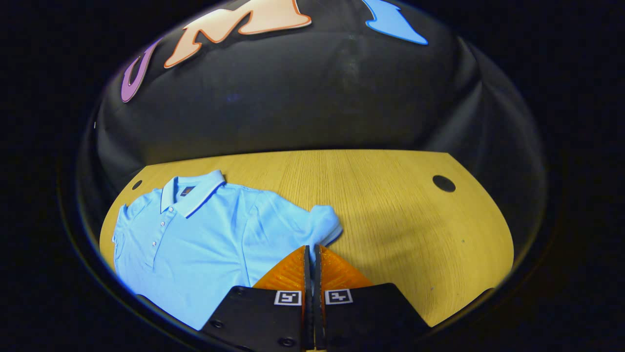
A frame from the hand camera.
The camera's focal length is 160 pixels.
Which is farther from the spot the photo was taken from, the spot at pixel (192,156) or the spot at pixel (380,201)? The spot at pixel (192,156) sits farther back.
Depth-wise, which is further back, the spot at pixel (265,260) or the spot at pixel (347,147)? It would be the spot at pixel (347,147).
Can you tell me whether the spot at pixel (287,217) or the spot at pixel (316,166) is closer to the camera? The spot at pixel (287,217), by the look of it.
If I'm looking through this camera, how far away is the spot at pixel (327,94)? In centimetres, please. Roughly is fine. I'd say 27 cm.
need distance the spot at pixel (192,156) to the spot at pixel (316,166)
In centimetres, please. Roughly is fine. Estimated: 38 cm.
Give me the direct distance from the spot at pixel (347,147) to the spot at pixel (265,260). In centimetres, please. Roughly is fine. Estimated: 32 cm.
